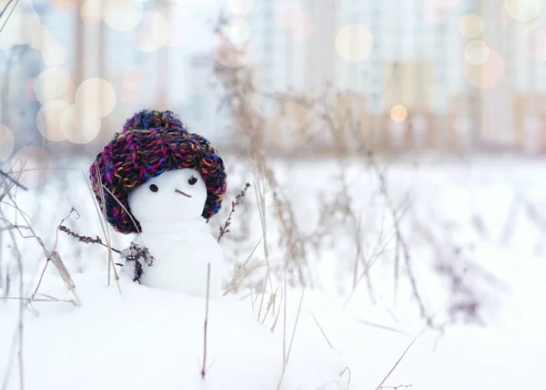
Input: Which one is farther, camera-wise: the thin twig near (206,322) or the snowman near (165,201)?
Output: The snowman.
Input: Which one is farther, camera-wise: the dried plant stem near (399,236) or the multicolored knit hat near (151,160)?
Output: The dried plant stem.
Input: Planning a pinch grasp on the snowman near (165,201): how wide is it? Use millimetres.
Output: 170 millimetres.
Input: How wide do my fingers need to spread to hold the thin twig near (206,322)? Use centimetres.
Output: 0.3 centimetres.
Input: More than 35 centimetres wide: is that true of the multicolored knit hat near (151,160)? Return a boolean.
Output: False
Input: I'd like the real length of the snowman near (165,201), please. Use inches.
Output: 10.2 inches.
